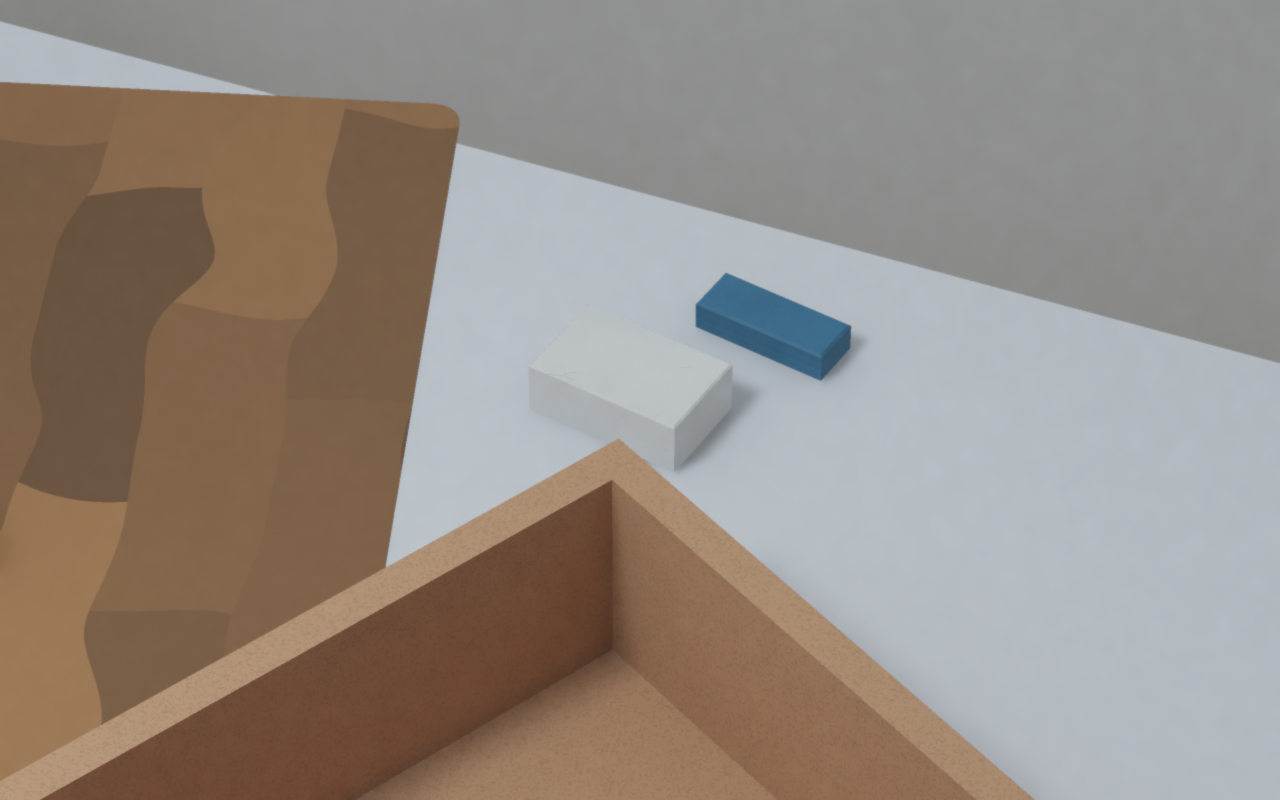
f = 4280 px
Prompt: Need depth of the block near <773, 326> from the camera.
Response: Approx. 1.39 m

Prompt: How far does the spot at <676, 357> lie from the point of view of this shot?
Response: Approx. 1.36 m

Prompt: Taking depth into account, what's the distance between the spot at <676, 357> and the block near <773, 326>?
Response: Approx. 0.04 m

